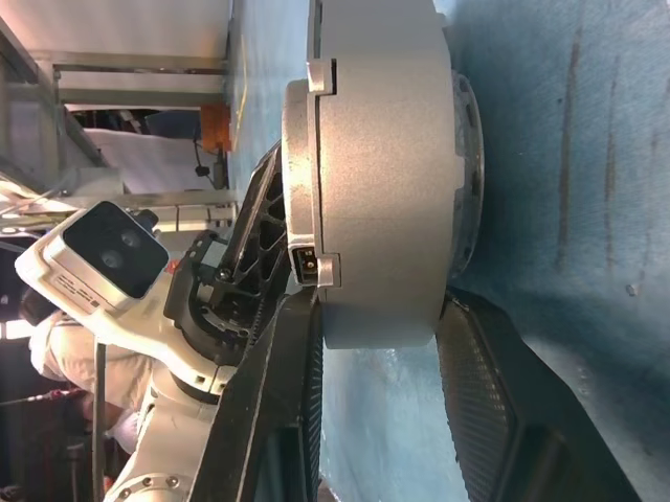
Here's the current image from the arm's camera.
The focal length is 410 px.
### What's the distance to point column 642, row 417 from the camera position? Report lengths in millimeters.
~73 millimeters.

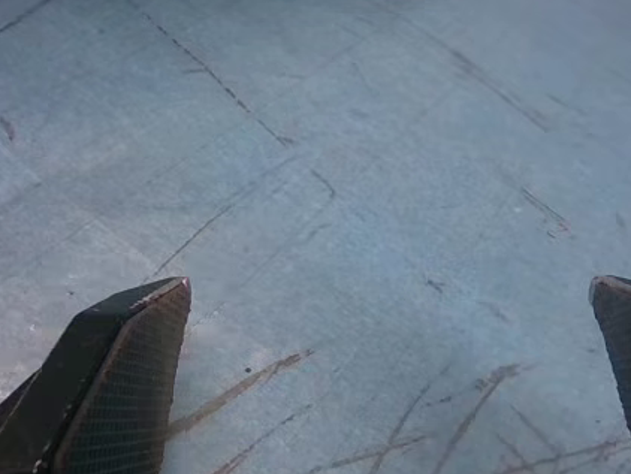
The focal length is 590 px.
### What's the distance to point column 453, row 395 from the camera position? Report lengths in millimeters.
~124 millimeters.

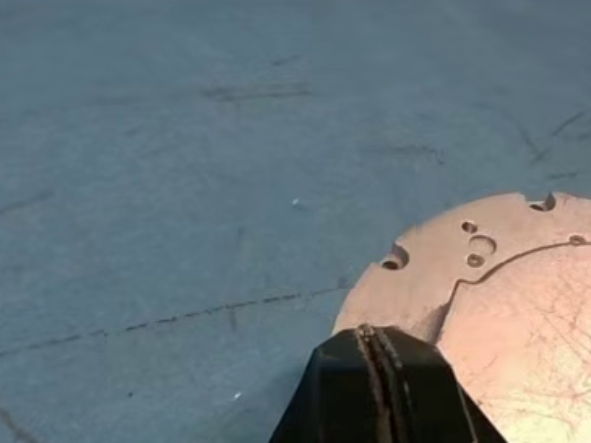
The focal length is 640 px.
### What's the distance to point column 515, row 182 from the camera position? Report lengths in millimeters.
~220 millimeters.

